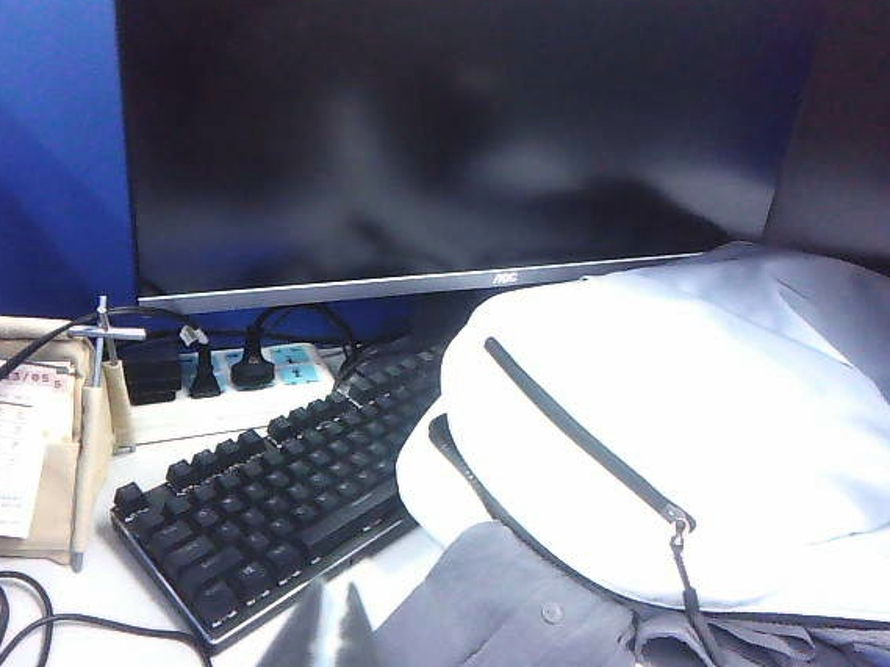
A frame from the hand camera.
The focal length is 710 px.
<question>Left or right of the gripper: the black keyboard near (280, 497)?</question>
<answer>Going by the photo, left.</answer>
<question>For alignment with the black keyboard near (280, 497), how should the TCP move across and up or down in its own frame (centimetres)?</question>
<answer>Shift 8.1 cm to the left and 28.7 cm down.</answer>
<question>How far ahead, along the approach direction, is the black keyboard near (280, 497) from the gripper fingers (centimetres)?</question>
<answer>About 31.2 cm along the axis.</answer>
